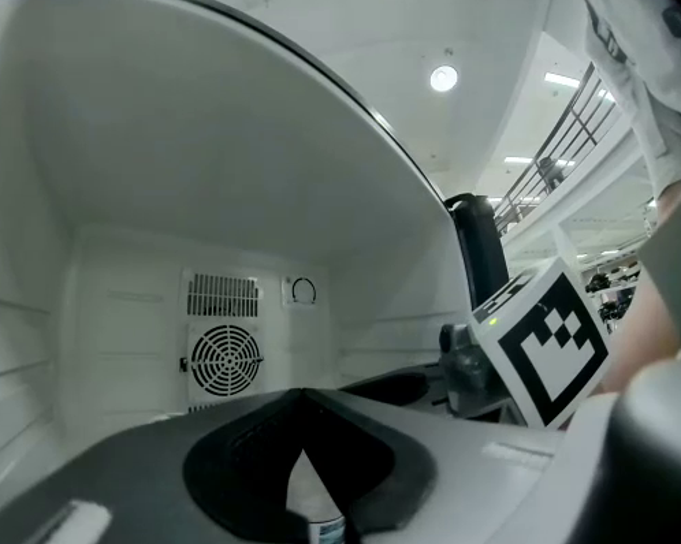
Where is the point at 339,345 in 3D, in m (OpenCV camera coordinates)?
(0.001, 0.116, 0.317)

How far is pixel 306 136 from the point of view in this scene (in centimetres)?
11.2

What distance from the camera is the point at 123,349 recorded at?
11.9cm

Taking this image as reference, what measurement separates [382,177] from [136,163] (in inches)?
6.99

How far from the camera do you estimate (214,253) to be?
0.21 meters

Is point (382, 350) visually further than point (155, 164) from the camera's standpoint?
Yes

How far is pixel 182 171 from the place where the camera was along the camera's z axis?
108 mm

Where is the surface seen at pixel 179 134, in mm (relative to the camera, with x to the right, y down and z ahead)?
(-86, -82, 83)

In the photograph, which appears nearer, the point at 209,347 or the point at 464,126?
the point at 209,347

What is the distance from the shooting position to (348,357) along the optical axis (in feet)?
1.00

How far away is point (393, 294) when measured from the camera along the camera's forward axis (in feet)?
0.91

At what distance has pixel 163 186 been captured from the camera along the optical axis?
113mm

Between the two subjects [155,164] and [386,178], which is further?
[386,178]

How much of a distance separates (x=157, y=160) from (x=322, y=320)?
0.955ft

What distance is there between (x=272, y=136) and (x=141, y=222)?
0.517 ft

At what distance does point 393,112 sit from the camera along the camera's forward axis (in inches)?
176.96

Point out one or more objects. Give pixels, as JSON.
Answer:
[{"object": "labelled bottle", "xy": [324, 543]}]

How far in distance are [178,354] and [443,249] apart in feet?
1.04
